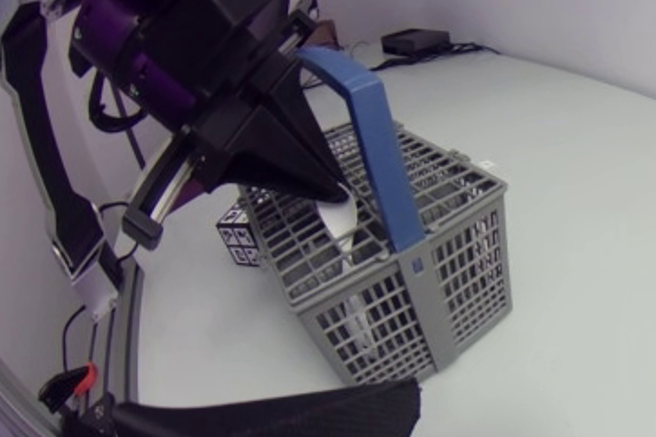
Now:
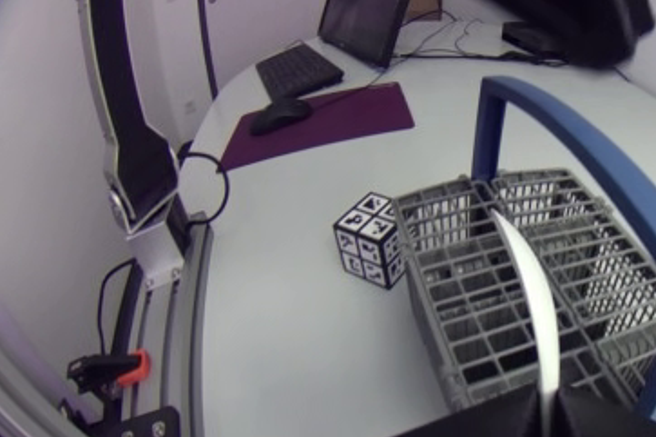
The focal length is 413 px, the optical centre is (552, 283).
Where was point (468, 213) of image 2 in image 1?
hidden
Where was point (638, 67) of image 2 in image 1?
[510, 41]
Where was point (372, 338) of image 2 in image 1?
[254, 306]
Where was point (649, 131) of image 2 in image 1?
[513, 87]
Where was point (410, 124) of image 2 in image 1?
hidden
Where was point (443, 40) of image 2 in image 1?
hidden
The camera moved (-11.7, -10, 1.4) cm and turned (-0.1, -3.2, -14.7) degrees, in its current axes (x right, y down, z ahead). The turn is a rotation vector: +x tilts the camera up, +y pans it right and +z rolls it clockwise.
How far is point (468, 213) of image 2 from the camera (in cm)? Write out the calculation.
Match in image 1: hidden, so can't triangulate
Depth: about 28.7 cm
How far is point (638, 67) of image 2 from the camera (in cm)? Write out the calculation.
Match in image 1: (510, 41)
Lens distortion: too large to triangulate
Depth: about 89.1 cm
